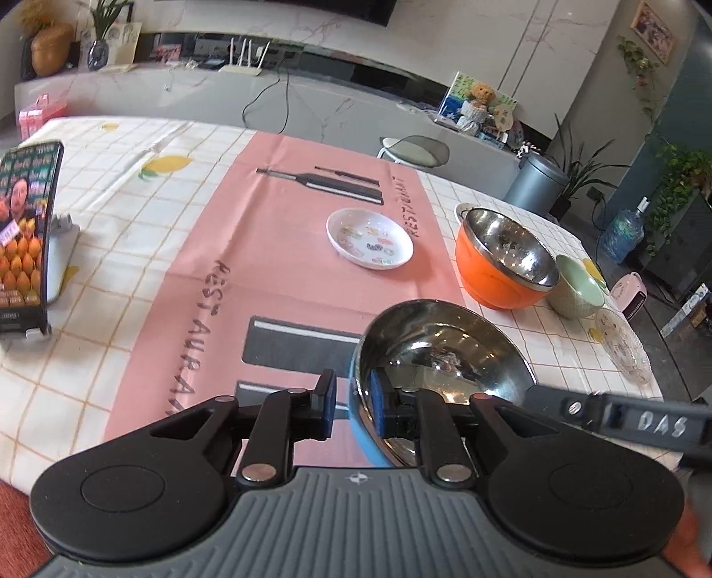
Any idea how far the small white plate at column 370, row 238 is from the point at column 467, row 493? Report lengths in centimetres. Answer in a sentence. The actual distance between the small white plate at column 370, row 238 and the point at column 467, row 493 is close to 32.8 cm.
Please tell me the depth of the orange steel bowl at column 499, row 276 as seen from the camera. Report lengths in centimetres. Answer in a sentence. Seen from the camera, the orange steel bowl at column 499, row 276 lies at a depth of 29.3 cm.
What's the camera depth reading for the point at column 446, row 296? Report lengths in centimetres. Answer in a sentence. The z-distance from the camera to the point at column 446, row 296 is 33.9 cm.
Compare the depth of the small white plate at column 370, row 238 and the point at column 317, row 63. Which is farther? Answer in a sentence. Between the small white plate at column 370, row 238 and the point at column 317, row 63, the greater distance from the camera belongs to the point at column 317, row 63.
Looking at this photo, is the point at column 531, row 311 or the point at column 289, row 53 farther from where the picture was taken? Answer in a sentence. In this photo, of the point at column 531, row 311 and the point at column 289, row 53, the more distant one is the point at column 289, row 53.
